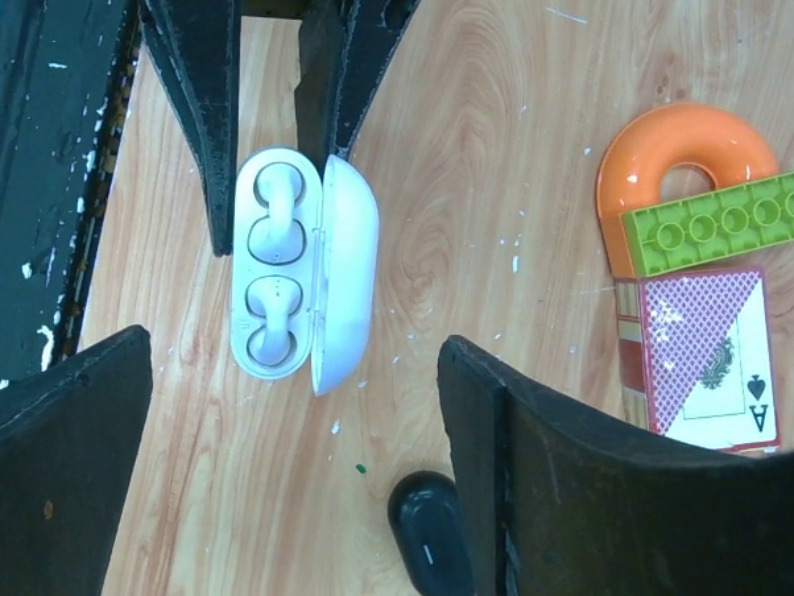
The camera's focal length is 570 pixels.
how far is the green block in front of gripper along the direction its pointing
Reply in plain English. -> That'd be 4.4 inches.
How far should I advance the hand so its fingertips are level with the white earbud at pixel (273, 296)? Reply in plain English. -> Still 0.5 inches.
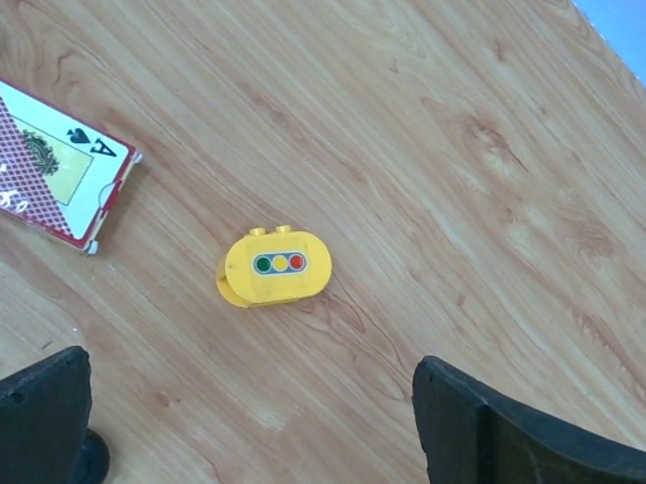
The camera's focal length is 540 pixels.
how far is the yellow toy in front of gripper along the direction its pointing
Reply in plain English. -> That'd be 4.9 inches.
